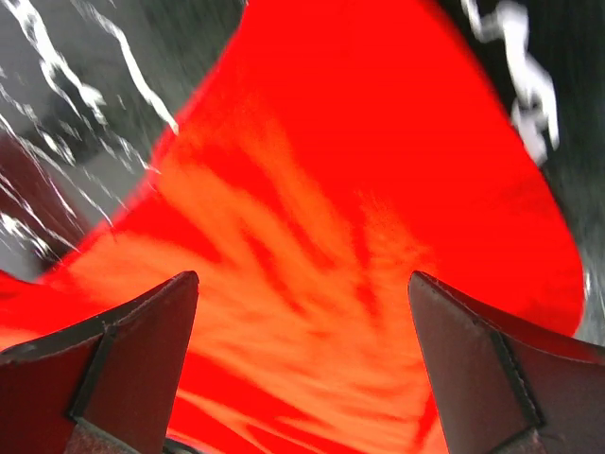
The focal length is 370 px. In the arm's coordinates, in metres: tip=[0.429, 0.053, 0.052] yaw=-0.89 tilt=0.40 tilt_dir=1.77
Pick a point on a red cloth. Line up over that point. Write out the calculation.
Red cloth: pixel (347, 156)
Where the gripper would land: (331, 221)
Gap right in the image ≈ 0.006 m
Gap up in the image ≈ 0.036 m
Image right, in the arm's axes = (cos(yaw), sin(yaw)) = (cos(-0.89), sin(-0.89)) = (0.629, -0.777)
Image up, in the arm's axes = (-sin(yaw), cos(yaw)) = (0.777, 0.629)
Move = gap right × image right + gap up × image up = 0.006 × (0.629, -0.777) + 0.036 × (0.777, 0.629) = (0.032, 0.018) m
Goal = tip + move = (0.429, 0.053) + (0.032, 0.018) = (0.461, 0.071) m
Length of the move = √(0.032² + 0.018²) = 0.037 m
Already lined up (within 0.02 m)? 0.037 ≥ 0.02, so no
